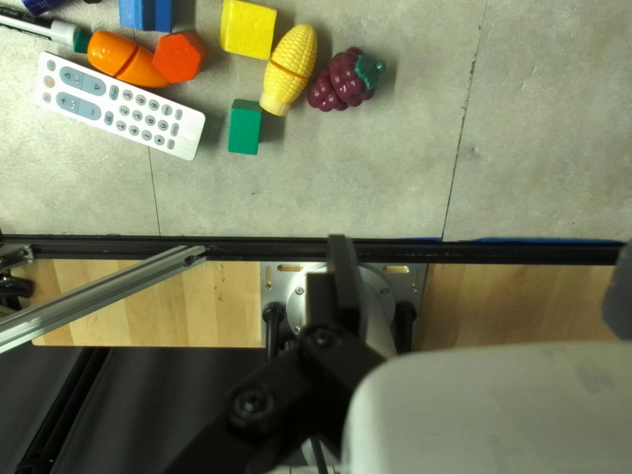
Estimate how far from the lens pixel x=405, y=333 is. 550 millimeters
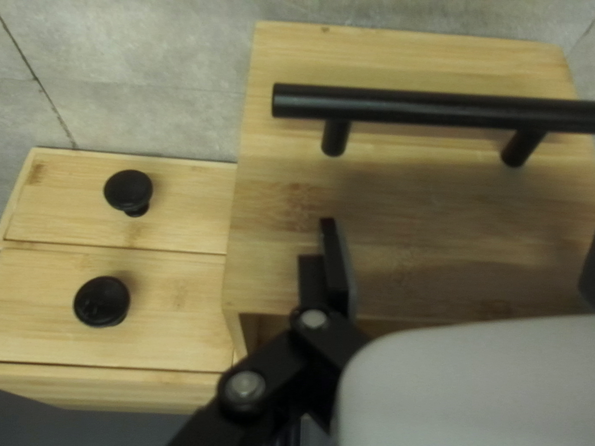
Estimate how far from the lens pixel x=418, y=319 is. 154 millimeters
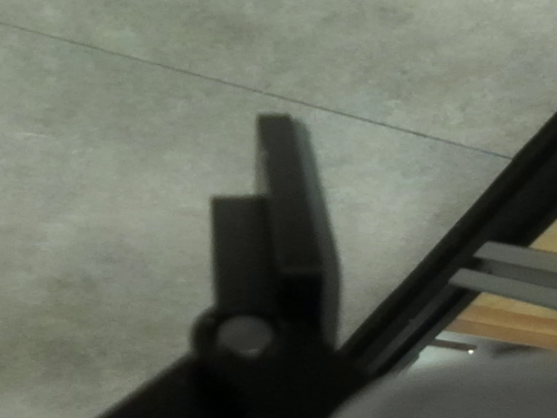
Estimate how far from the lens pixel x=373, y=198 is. 384 millimeters
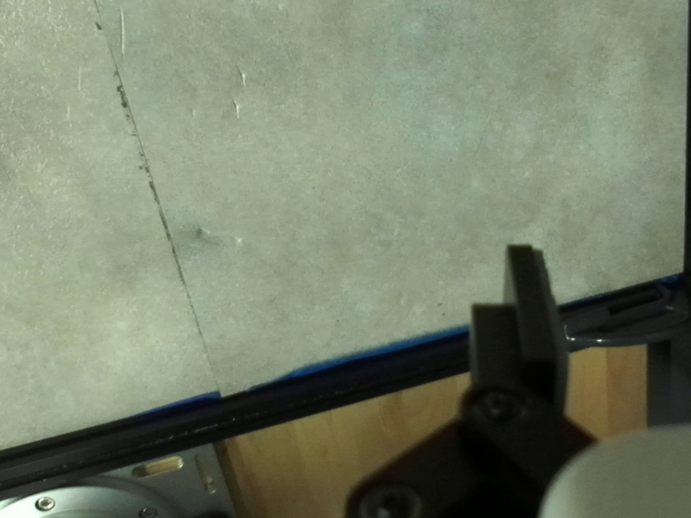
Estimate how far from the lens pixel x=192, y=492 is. 469 millimeters
